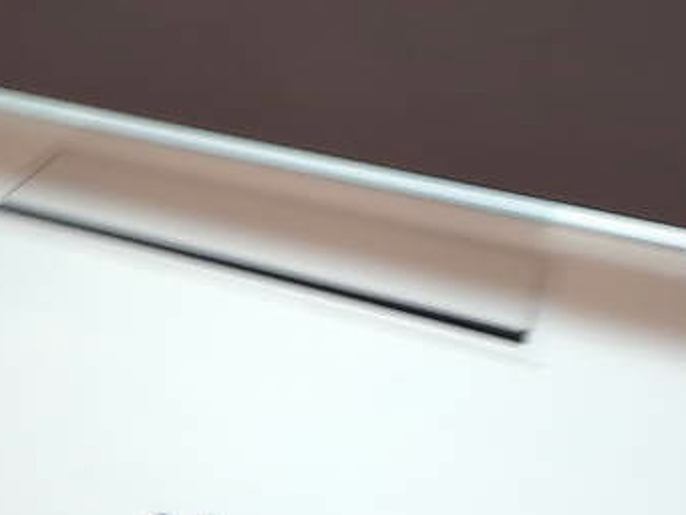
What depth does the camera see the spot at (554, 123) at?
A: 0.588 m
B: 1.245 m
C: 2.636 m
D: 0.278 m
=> A
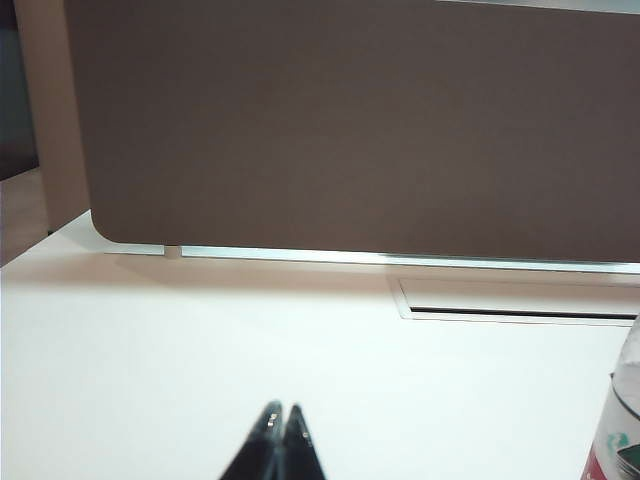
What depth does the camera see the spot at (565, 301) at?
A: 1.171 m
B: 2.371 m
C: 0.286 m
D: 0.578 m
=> D
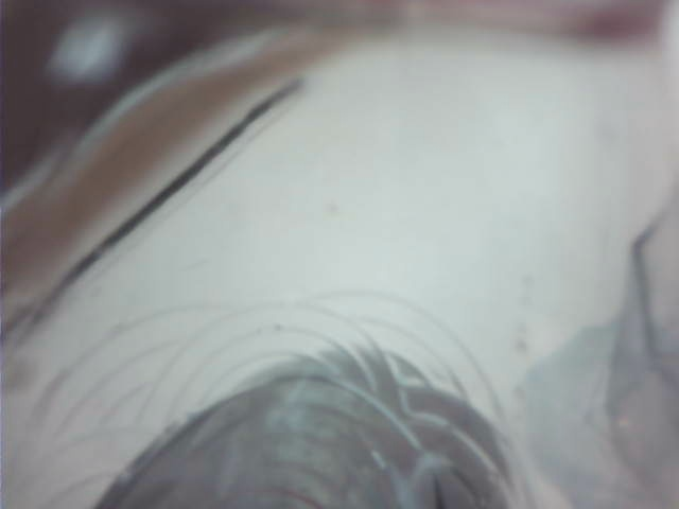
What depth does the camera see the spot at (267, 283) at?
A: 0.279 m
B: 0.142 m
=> A
